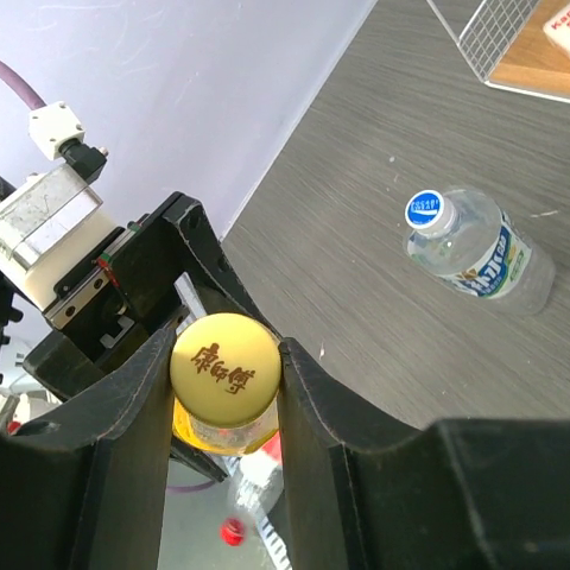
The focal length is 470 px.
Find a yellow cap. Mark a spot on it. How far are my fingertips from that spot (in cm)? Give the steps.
Where the fingertips would meet: at (226, 340), depth ≈ 14.9 cm
Yellow cap: at (225, 359), depth ≈ 12.0 cm
Forward = object depth − fingertip depth = 12.0 − 14.9 = -2.9 cm
Right of the fingertips ≈ 0.0 cm
Down from the fingertips ≈ 0.1 cm
Straight-line distance = √(forward² + right² + down²) = √((-2.9)² + 0.0² + 0.1²) = 2.9 cm
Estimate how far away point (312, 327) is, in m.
0.635
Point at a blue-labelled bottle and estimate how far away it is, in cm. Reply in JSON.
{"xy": [464, 240], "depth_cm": 33.7}
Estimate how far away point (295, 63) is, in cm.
77.5
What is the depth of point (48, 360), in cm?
21.2
